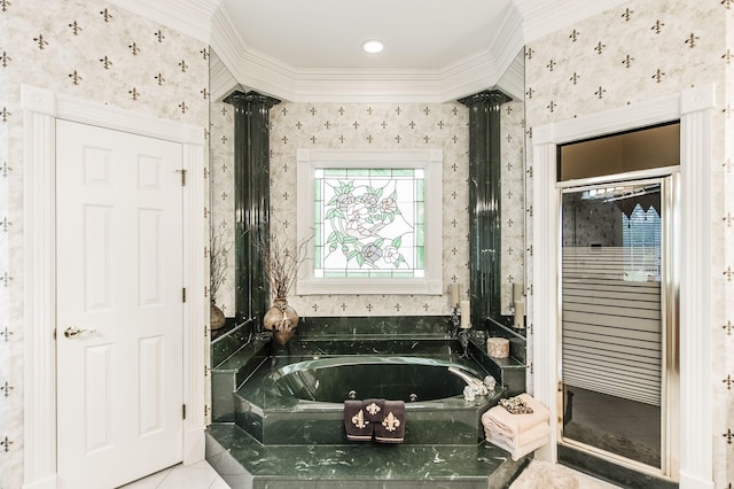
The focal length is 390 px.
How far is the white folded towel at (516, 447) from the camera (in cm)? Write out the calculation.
Edges: (486, 440), (549, 435)
True size: about 35.6 cm
Size in pixels = sqrt((549 - 486)^2 + (440 - 435)^2) = 63 px
Depth = focal length * true size / size in pixels = 390 * 35.6 / 63 = 220.4 cm
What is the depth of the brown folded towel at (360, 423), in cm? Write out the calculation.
Edges: (358, 400), (358, 441)
True size: about 23.4 cm
Size in pixels = 441 - 400 = 41 px
Depth = focal length * true size / size in pixels = 390 * 23.4 / 41 = 222.6 cm
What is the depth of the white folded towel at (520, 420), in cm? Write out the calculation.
Edges: (485, 430), (543, 405)
True size: about 36.3 cm
Size in pixels = sqrt((543 - 485)^2 + (430 - 405)^2) = 63 px
Depth = focal length * true size / size in pixels = 390 * 36.3 / 63 = 224.7 cm
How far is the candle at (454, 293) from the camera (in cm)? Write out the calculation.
Edges: (453, 282), (454, 308)
True size: about 22.8 cm
Size in pixels = sqrt((454 - 453)^2 + (308 - 282)^2) = 26 px
Depth = focal length * true size / size in pixels = 390 * 22.8 / 26 = 342.0 cm
